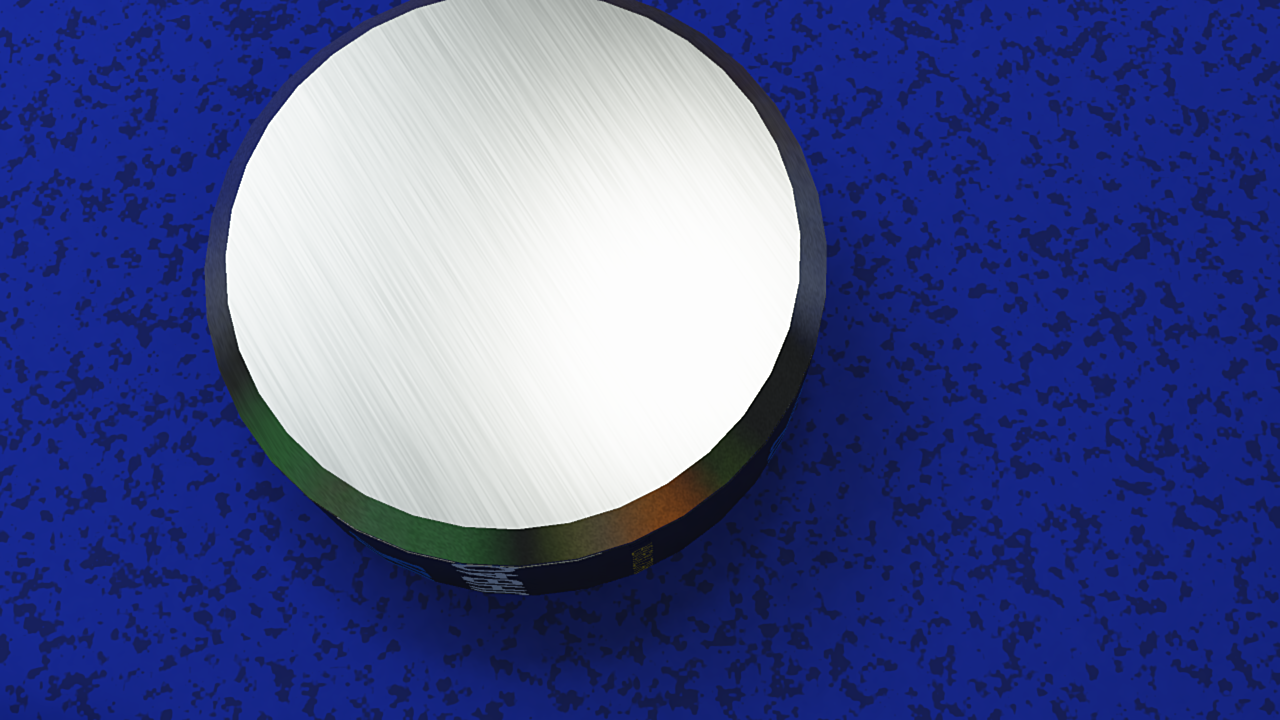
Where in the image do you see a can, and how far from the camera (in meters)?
(518, 287), 0.205 meters

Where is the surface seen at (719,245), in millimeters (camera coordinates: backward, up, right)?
(-206, 15, 11)

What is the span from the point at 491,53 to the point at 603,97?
0.017 m

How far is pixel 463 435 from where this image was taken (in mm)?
199

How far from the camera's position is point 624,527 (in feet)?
0.649

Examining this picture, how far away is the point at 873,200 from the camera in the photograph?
24.6 cm

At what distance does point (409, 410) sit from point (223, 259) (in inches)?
1.32

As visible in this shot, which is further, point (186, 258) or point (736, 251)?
point (186, 258)

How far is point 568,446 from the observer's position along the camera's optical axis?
19.9 centimetres

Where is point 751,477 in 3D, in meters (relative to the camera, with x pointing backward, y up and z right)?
(-0.218, -0.017, 0.016)

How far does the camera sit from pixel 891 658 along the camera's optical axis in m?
0.225

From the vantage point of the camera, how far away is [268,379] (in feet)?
0.662

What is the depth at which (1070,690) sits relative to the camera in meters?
0.223

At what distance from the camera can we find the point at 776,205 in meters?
0.208

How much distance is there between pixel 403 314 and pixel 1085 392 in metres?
0.105

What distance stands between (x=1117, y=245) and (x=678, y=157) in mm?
78

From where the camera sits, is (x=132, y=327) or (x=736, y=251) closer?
(x=736, y=251)

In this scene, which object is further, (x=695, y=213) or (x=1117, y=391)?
(x=1117, y=391)
